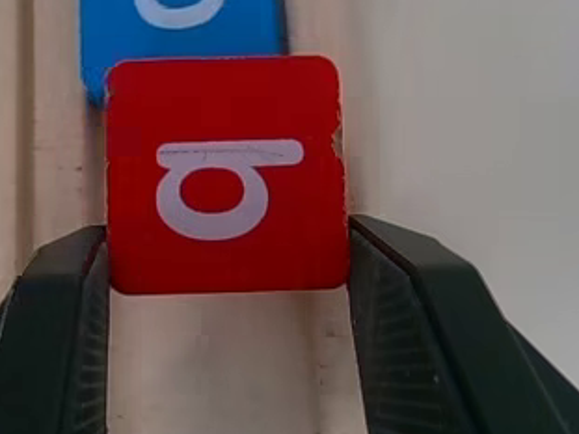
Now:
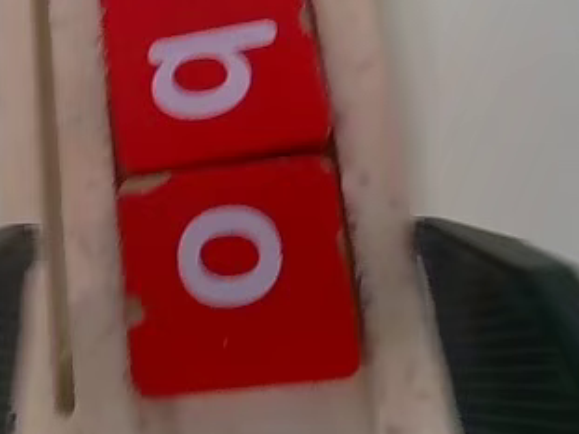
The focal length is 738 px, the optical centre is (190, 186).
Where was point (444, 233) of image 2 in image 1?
on the gripper
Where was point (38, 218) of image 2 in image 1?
hidden
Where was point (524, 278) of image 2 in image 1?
on the gripper
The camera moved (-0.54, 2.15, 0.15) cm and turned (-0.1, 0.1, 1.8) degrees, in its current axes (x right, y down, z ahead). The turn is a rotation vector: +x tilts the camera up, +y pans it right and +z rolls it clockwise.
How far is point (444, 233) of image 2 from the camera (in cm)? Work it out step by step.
Same point in image 1: it moves with the camera, so can't triangulate
Depth ≈ 9.4 cm
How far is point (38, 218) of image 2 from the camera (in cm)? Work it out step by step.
Same point in image 1: hidden, so can't triangulate
Depth ≈ 11.2 cm
